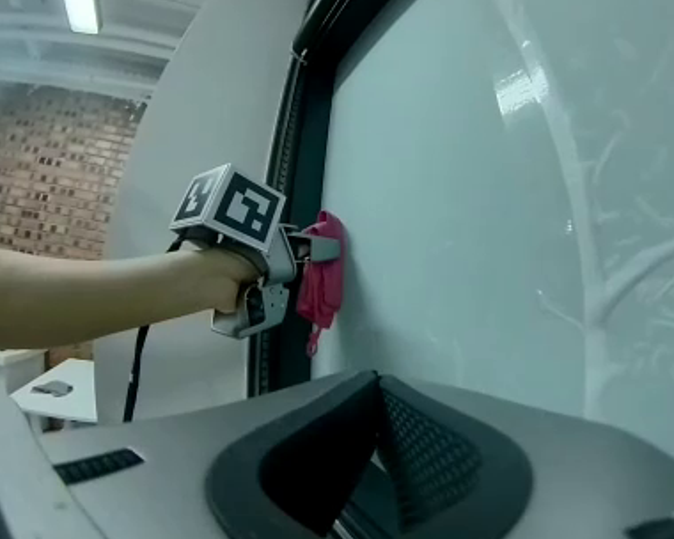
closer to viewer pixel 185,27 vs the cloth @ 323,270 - The cloth @ 323,270.
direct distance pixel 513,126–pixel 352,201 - 250 mm.
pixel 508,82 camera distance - 161 mm.
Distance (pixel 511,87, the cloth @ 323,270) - 282 mm.
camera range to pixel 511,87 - 158 mm.
